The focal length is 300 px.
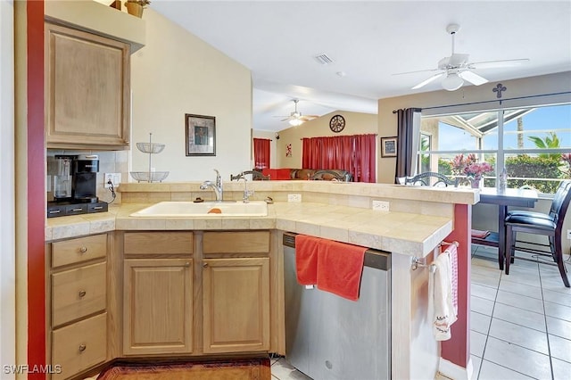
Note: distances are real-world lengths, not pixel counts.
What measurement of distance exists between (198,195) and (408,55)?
3.14m

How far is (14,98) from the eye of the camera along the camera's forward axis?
597 mm

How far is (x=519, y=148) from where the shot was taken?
436 centimetres

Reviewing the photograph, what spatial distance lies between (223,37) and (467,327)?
3999 mm

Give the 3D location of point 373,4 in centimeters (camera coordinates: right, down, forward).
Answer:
(82, -174, 277)

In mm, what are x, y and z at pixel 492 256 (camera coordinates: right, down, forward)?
(2752, 882, 3934)

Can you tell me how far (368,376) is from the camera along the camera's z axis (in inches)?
52.4

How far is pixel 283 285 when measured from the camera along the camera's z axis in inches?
66.3

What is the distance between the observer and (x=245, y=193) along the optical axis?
7.35ft

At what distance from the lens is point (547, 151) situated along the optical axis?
414 centimetres

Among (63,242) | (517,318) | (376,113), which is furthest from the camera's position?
(376,113)

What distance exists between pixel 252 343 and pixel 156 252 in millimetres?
757

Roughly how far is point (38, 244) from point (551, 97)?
18.3 ft

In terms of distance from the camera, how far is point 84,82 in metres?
1.82

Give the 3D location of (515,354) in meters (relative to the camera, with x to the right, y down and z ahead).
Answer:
(1.46, 1.05, 1.88)

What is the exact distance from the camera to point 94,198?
74.9 inches

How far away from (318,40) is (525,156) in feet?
11.5

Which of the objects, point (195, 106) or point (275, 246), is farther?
point (195, 106)

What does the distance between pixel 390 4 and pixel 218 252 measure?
2.70 m

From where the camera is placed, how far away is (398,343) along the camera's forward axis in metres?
1.25

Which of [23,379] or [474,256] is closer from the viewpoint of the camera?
[23,379]

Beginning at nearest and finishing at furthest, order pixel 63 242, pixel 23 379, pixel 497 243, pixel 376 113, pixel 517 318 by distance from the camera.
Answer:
pixel 23 379 < pixel 63 242 < pixel 517 318 < pixel 497 243 < pixel 376 113

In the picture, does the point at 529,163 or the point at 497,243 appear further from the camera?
the point at 529,163
